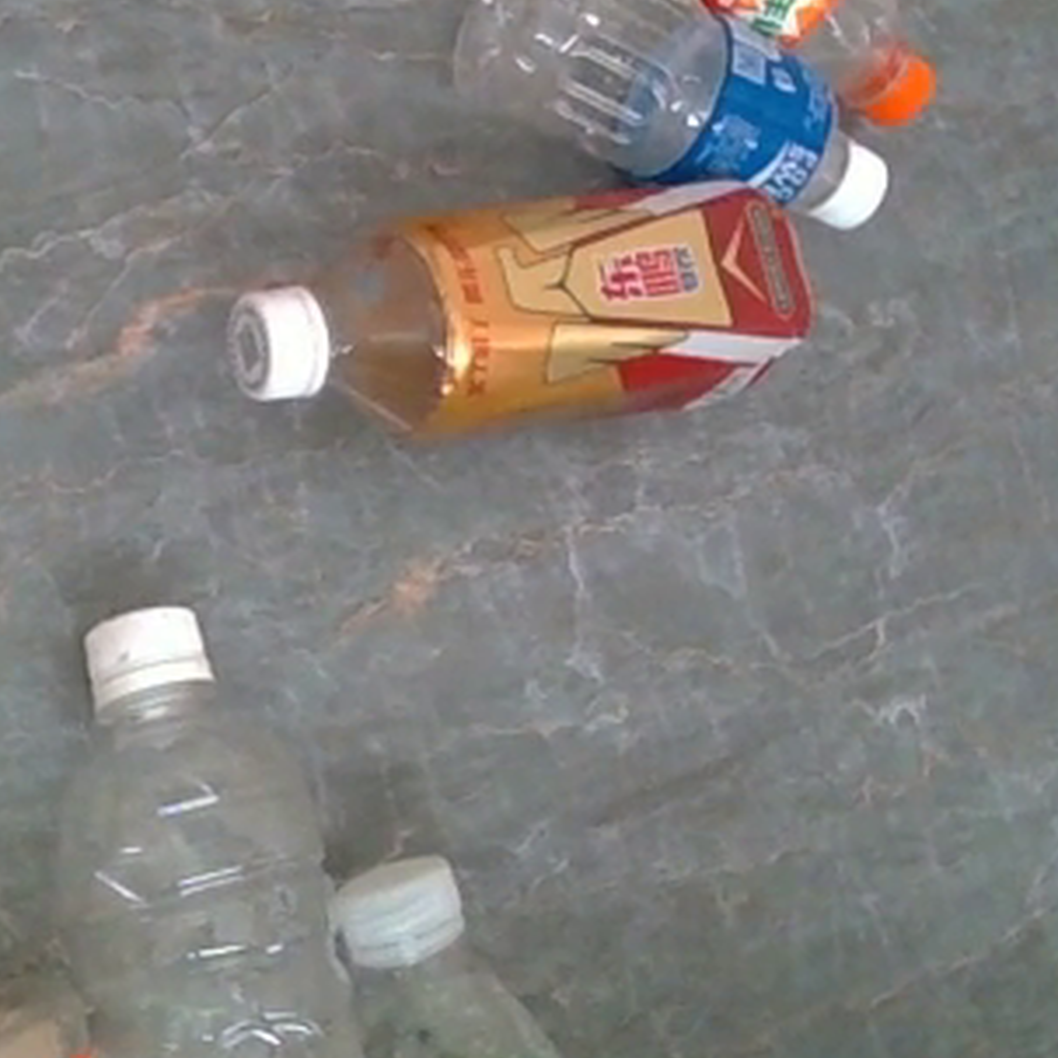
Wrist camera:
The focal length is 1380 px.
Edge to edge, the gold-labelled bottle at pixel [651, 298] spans 6.2 centimeters.
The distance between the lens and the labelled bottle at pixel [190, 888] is 31.6 centimeters.
